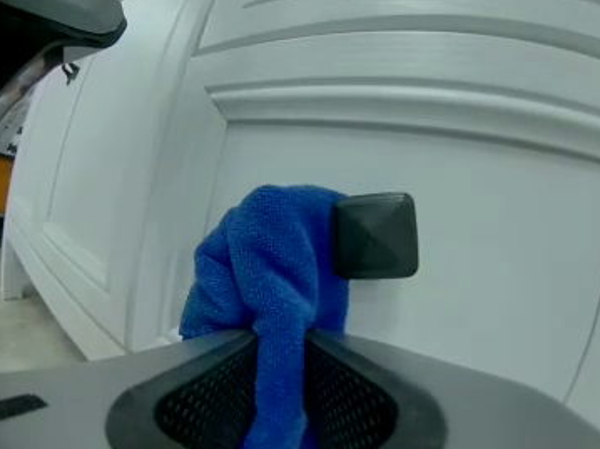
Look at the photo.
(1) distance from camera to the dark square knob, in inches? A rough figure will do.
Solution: 3
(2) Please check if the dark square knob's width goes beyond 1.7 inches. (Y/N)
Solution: N
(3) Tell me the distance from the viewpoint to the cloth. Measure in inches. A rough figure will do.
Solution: 4
